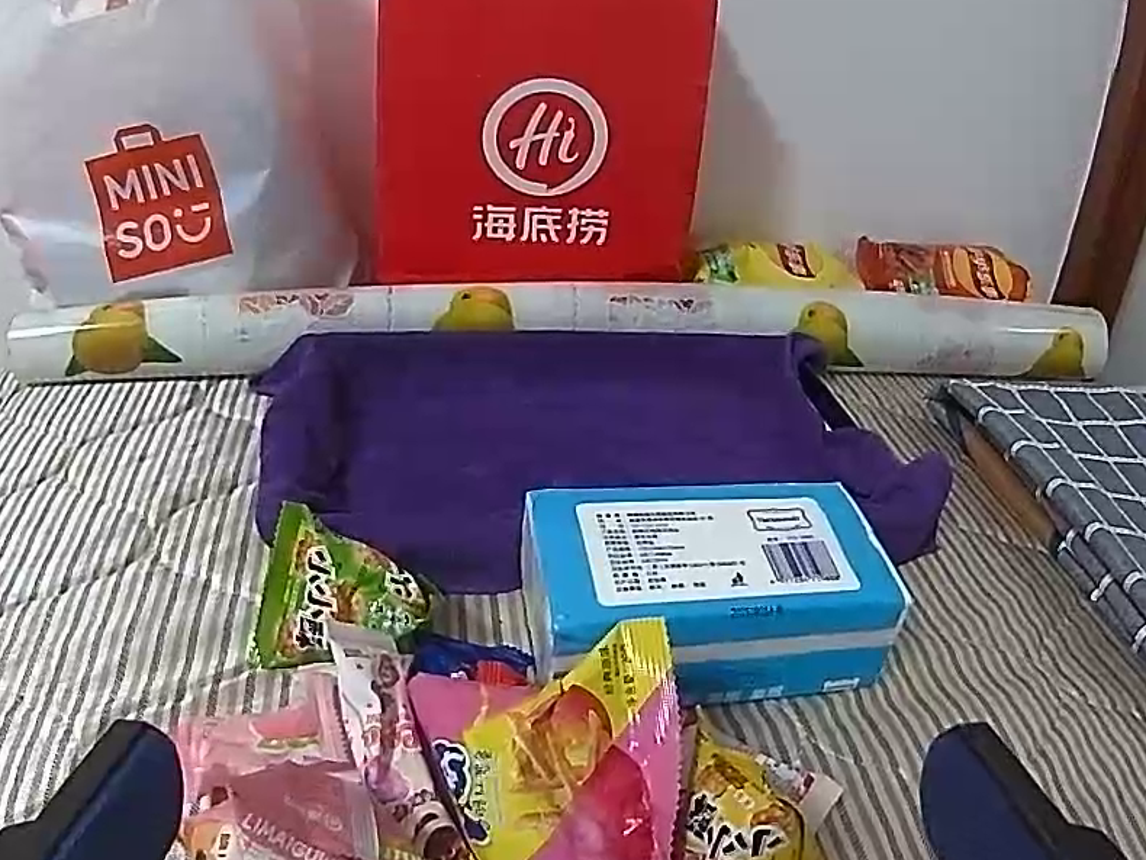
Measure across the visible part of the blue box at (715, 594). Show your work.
True size ~ 9.8 cm
Opposite edges: (712, 486), (718, 701)
Size in the image = sqrt((718 - 712)**2 + (701 - 486)**2) = 215 px
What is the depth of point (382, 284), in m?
0.631
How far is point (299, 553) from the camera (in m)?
0.374
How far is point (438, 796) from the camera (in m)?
0.296
